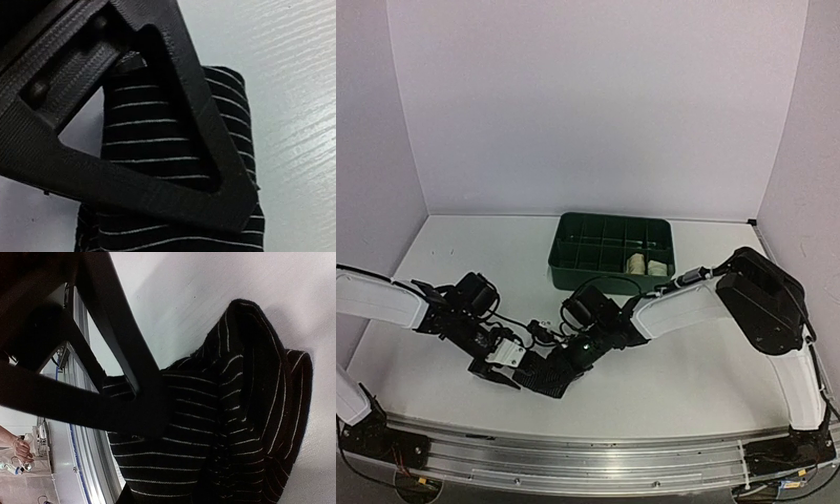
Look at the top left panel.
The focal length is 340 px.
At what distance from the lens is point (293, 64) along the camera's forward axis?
13.2 centimetres

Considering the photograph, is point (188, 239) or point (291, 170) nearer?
point (188, 239)

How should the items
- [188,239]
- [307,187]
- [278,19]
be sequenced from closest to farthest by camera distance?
[188,239]
[307,187]
[278,19]

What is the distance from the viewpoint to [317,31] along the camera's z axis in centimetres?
13.2

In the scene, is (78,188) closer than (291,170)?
Yes

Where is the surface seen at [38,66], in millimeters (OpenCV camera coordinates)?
(-28, -13, 69)

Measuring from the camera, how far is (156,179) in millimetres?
86

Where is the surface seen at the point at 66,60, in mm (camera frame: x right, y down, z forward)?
(-25, -16, 77)

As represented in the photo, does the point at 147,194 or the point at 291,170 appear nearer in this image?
the point at 147,194

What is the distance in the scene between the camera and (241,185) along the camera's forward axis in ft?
0.32

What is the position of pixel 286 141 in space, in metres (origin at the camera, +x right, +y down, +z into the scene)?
(0.046, 0.006, 0.126)

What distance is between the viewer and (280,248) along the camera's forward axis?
4.58 inches

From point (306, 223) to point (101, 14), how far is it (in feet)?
0.33

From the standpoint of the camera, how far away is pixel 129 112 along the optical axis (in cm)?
9.7

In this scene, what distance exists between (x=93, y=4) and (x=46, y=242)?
0.12 m

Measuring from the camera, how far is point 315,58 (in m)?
0.13

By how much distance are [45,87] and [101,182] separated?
0.03 meters

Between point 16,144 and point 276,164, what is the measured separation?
0.10 m

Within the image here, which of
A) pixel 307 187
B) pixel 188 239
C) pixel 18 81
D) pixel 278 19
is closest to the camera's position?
pixel 18 81

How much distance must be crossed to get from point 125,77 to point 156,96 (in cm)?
1.1

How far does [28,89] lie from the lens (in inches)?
2.76

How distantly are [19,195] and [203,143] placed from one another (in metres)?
0.12

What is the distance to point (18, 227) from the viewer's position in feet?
0.53
